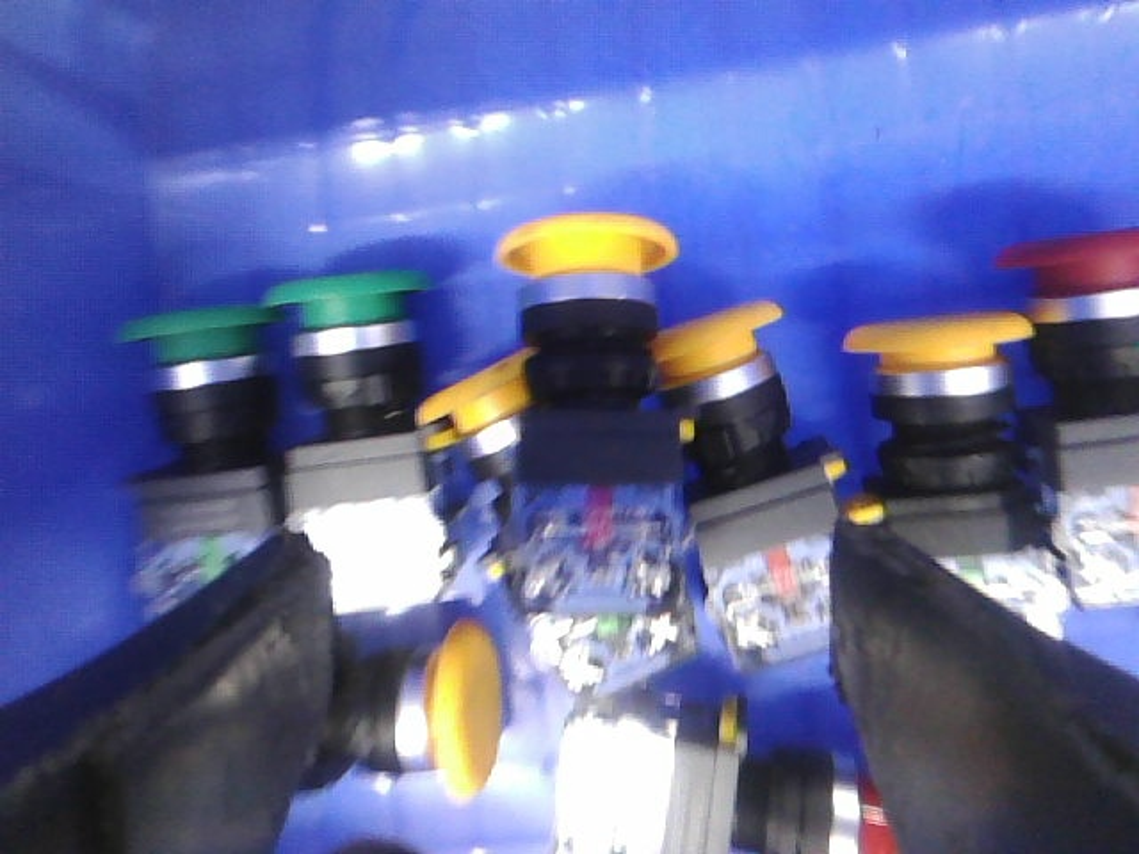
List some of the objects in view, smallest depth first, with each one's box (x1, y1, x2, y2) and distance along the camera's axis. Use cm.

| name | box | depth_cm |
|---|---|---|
| yellow push button switch | [497, 212, 678, 278] | 17.4 |
| yellow push button switch | [844, 311, 1034, 374] | 18.0 |
| yellow push button switch | [653, 301, 783, 388] | 18.8 |
| yellow push button switch | [452, 375, 532, 438] | 19.3 |
| yellow push button switch | [416, 349, 534, 427] | 19.5 |
| yellow push button switch | [425, 619, 504, 799] | 19.5 |
| green push button switch | [265, 270, 429, 329] | 19.7 |
| green push button switch | [117, 306, 279, 365] | 20.2 |
| blue plastic bin | [0, 0, 1139, 852] | 21.2 |

